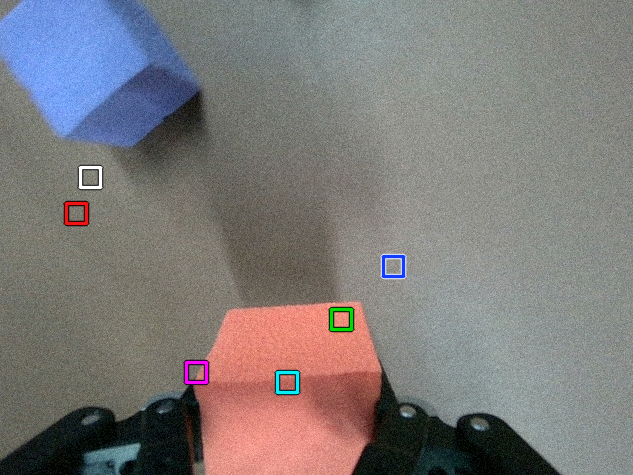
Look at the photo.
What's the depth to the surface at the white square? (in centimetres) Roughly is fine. 25 cm.
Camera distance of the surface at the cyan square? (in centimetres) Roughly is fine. 12 cm.
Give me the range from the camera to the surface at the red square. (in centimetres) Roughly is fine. 26 cm.
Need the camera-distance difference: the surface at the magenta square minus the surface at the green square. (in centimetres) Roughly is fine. 11 cm.
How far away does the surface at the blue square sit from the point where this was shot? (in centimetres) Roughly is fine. 23 cm.
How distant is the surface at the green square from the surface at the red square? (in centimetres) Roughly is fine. 21 cm.
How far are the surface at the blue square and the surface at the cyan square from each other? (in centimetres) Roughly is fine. 13 cm.
